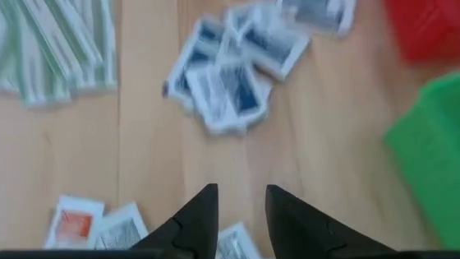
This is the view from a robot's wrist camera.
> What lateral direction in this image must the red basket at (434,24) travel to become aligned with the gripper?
left
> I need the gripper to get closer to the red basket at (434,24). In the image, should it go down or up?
up
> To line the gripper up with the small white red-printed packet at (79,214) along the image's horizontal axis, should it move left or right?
left
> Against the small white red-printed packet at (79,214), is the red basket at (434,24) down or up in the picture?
up
